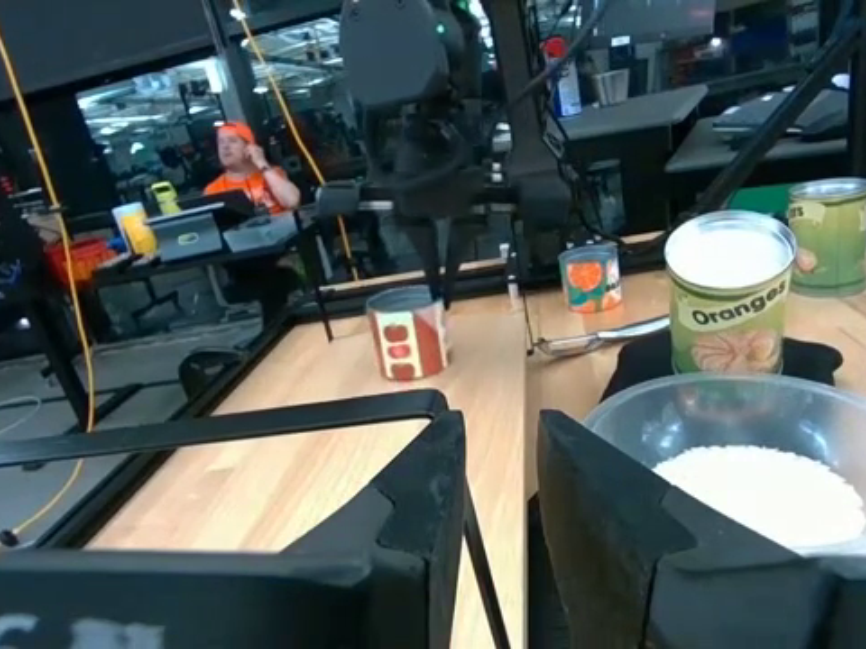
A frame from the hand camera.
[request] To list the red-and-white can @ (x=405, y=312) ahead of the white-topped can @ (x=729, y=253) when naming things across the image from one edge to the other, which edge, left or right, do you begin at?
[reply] left
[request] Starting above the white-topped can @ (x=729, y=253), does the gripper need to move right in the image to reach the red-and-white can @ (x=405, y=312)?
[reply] no
